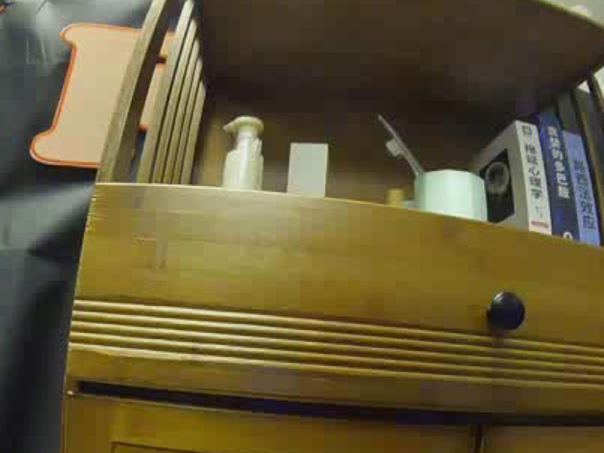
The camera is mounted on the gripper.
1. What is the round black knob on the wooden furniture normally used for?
Pulling the drawer open
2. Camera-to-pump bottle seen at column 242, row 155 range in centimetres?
56.4 centimetres.
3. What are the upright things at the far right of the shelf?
They are books with Chinese writing on their spines.
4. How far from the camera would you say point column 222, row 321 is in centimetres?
27.2 centimetres.
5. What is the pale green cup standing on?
The wooden cabinet
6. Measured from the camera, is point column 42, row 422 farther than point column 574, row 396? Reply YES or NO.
YES.
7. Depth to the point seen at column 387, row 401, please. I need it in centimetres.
26.8 centimetres.
